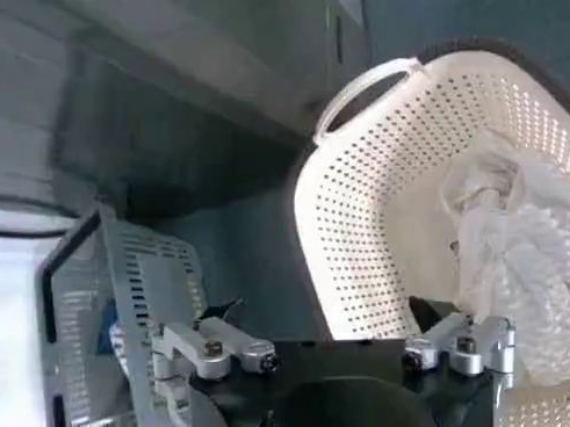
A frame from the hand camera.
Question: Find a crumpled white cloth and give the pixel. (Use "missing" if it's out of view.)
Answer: (534,267)

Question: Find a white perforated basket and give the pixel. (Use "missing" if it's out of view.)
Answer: (406,174)

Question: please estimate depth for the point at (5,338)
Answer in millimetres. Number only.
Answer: 789

